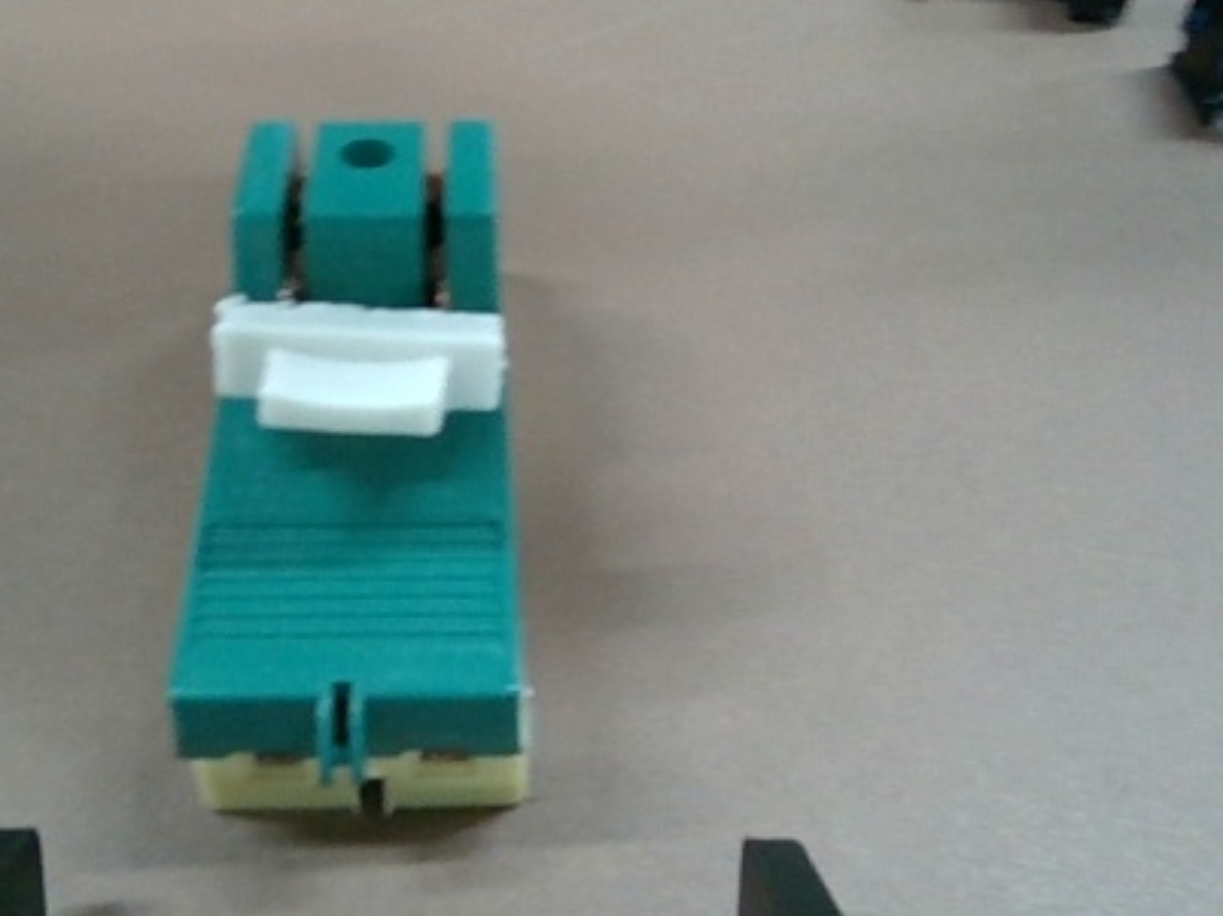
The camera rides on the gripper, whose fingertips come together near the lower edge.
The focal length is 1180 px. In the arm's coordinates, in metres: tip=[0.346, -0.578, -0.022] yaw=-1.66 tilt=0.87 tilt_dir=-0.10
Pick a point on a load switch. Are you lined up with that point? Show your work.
Load switch: pixel (360, 527)
Going straight down, the gripper lands at: (388, 906)
Error right in the image ≈ -0.003 m
Error up in the image ≈ 0.035 m
Image right, in the arm's axes = (cos(yaw), sin(yaw)) = (cos(-1.66), sin(-1.66)) = (-0.089, -0.996)
Image up, in the arm's axes = (-sin(yaw), cos(yaw)) = (0.996, -0.089)
Move = error right · image right + error up · image up = -0.003 · (-0.089, -0.996) + 0.035 · (0.996, -0.089) = (0.035, 0.000) m
Goal = tip + move = (0.346, -0.578) + (0.035, 0.000) = (0.381, -0.578) m
Length of the move = √(0.035² + 0.000²) = 0.035 m
Lined up (within 0.02 m)? 0.035 ≥ 0.02, so no
